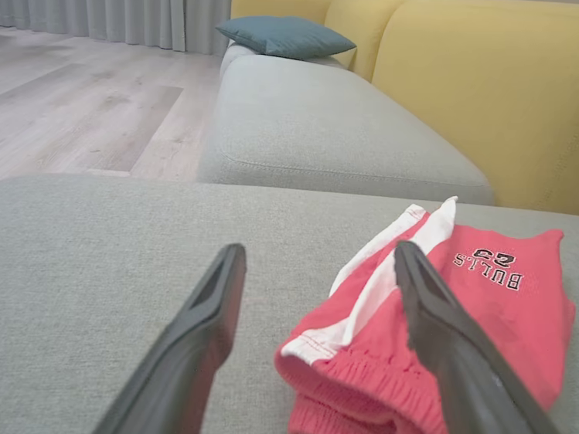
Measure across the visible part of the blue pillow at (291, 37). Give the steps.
True size ≈ 64.6 cm
Edge pixels: (218, 26), (356, 48)
Apparent size = √((356 − 218)² + (48 − 26)²) = 140 px
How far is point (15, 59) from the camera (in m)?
2.180
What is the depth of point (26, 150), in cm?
122.0
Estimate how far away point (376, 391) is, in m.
0.157
